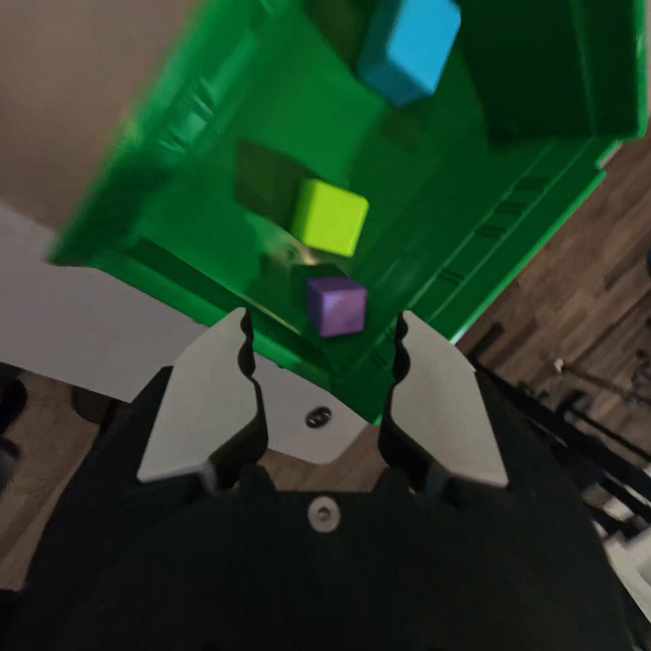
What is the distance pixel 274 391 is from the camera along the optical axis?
295 mm

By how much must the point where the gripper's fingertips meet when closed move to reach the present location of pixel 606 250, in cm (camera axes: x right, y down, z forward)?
(165.5, -43.5, 146.3)

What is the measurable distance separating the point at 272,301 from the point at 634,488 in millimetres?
1396

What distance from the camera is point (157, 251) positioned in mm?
187

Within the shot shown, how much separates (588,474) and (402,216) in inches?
72.35

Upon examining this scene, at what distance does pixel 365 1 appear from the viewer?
0.588 feet

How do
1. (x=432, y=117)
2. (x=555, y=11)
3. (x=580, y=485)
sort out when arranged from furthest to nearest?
(x=580, y=485) > (x=432, y=117) > (x=555, y=11)

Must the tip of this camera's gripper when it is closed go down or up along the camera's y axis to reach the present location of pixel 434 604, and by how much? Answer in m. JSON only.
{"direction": "down", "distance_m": 0.049}

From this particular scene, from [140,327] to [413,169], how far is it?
0.267 m

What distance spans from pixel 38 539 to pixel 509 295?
7.702 feet

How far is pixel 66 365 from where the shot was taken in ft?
0.693

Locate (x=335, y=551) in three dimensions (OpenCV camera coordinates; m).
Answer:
(0.002, 0.038, 0.046)

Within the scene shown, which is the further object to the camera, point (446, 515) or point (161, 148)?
point (161, 148)

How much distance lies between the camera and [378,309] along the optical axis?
26.4 centimetres

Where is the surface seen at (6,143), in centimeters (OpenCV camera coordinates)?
(-17.8, -10.1, 15.2)

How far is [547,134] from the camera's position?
22.2cm

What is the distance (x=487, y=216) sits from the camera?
0.759 feet

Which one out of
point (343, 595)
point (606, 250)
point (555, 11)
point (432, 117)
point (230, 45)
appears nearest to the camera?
point (343, 595)

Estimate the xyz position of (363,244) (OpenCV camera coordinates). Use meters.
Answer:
(0.036, -0.076, 0.257)

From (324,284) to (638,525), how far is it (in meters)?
1.921

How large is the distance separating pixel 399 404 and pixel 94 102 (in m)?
0.230

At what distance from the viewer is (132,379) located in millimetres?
234

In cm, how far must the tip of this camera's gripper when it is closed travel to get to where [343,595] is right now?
11.5

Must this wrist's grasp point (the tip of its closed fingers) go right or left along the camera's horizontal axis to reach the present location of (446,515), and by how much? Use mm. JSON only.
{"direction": "right", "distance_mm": 23}

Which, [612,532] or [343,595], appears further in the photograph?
[612,532]

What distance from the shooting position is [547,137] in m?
0.225
